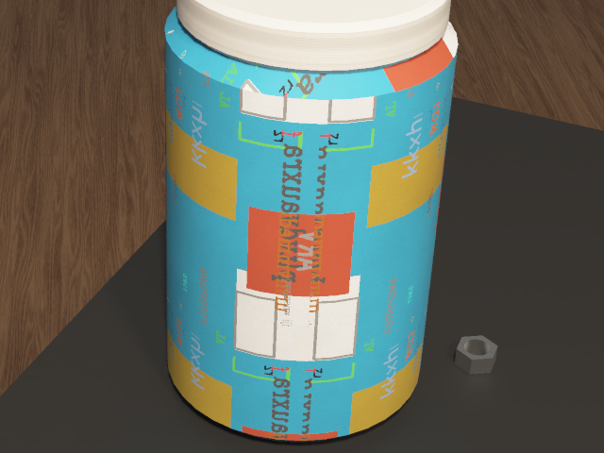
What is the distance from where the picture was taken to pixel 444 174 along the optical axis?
1.967 ft

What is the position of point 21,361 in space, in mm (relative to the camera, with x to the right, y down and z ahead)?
(-246, 119, 1240)

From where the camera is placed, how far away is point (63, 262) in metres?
1.37

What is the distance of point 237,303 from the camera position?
1.383ft

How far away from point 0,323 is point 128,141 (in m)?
0.35

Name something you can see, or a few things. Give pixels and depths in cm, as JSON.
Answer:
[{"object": "nut", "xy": [476, 355], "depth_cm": 48.5}]

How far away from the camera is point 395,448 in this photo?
0.45 m

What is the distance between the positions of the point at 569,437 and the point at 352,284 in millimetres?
100

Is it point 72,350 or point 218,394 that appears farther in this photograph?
point 72,350

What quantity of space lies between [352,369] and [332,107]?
0.09 metres

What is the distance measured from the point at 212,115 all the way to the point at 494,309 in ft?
0.56

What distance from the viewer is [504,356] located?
49.6cm

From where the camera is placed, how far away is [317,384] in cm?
43.4

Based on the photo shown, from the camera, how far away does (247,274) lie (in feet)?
1.36

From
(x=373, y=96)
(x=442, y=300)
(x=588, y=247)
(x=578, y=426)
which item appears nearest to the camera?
(x=373, y=96)

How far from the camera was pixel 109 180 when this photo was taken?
1.50 m

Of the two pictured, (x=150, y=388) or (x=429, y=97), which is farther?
(x=150, y=388)

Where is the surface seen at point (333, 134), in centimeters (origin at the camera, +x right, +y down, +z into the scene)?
(0.9, -2.5, 38.6)
